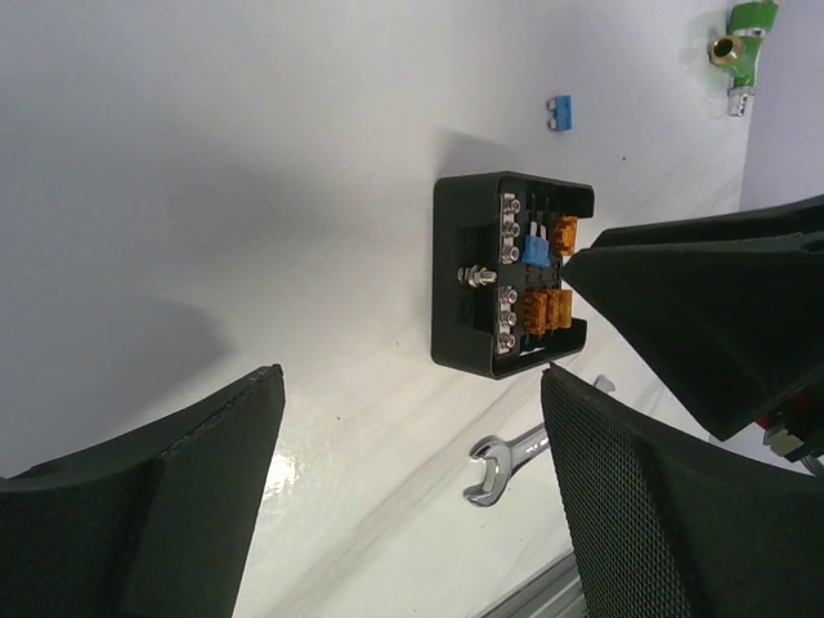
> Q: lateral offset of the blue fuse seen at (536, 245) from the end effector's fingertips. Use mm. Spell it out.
Sixty-two millimetres right.
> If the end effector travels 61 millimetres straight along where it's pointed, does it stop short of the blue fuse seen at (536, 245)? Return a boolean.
True
